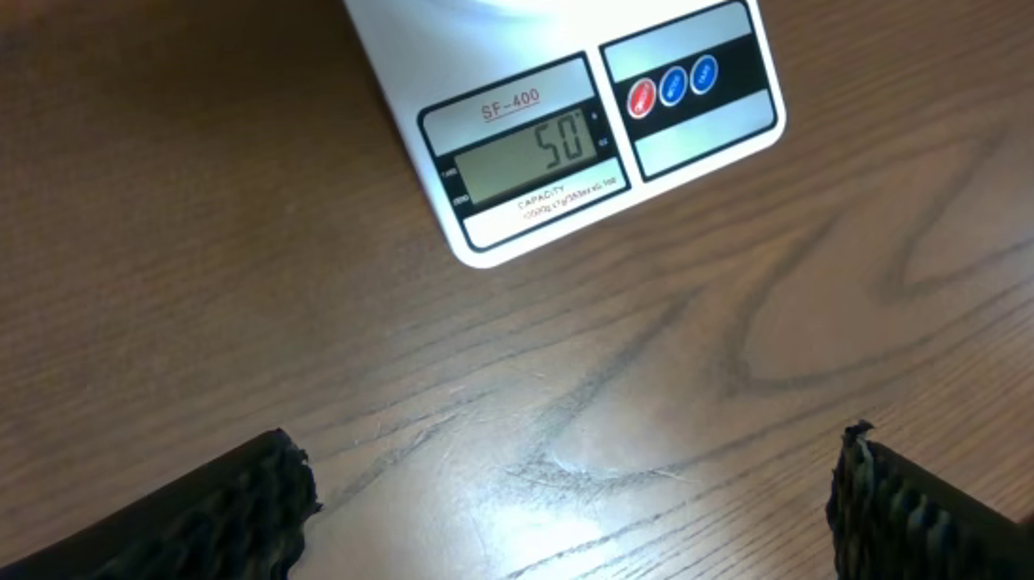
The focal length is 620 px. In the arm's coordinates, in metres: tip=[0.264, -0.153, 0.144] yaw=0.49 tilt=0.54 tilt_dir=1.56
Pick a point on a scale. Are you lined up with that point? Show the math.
Scale: pixel (581, 87)
Where the gripper would land: (466, 349)
Offset right in the image: about 0.039 m
Offset up in the image: about 0.101 m
Image right, in the arm's axes = (cos(yaw), sin(yaw)) = (cos(0.49), sin(0.49)) = (0.882, 0.471)
Image up, in the arm's axes = (-sin(yaw), cos(yaw)) = (-0.471, 0.882)
Move = offset right * image right + offset up * image up = 0.039 * (0.882, 0.471) + 0.101 * (-0.471, 0.882) = (-0.013, 0.107) m
New position = tip + move = (0.264, -0.153) + (-0.013, 0.107) = (0.251, -0.046) m
Length of the move = sqrt((-0.013)^2 + 0.107^2) = 0.108 m
Lined up (within 0.02 m)? 0.108 >= 0.02, so no
